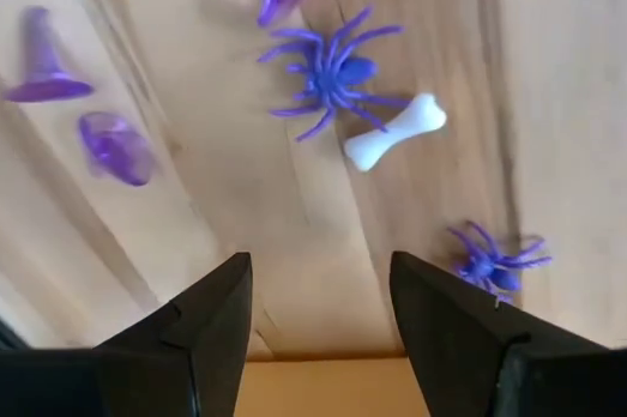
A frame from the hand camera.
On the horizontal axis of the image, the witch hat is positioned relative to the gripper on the left.
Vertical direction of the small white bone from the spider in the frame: down
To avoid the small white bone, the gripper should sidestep left.
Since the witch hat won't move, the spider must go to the left in the image to meet it.
